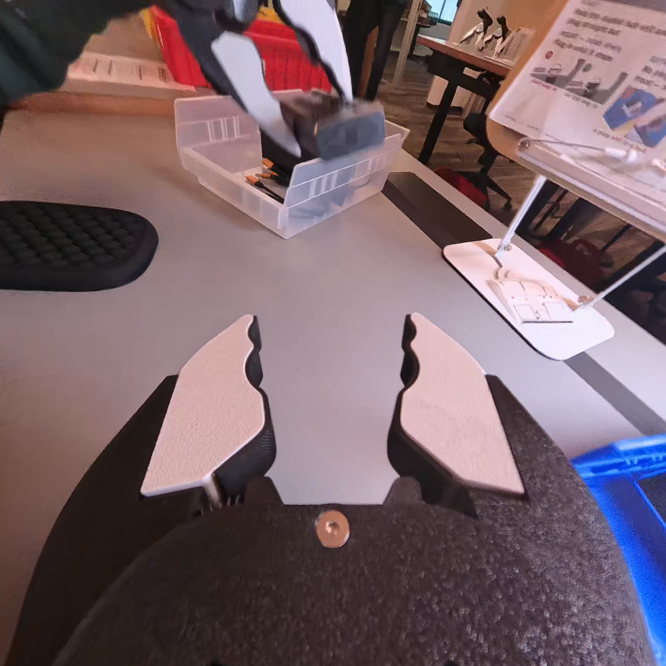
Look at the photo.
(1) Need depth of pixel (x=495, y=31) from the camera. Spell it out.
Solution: one hundred seventy-eight centimetres
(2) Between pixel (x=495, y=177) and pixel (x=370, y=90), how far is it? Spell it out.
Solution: one hundred seventy-four centimetres
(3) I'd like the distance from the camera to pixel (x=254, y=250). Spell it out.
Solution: thirty-six centimetres
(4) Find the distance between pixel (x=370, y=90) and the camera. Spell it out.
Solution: three hundred twenty-two centimetres
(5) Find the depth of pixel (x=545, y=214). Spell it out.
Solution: two hundred twenty-three centimetres
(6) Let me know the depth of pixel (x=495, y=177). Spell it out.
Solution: two hundred ninety-six centimetres
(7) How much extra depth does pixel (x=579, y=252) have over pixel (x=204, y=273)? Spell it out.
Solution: one hundred twenty-five centimetres
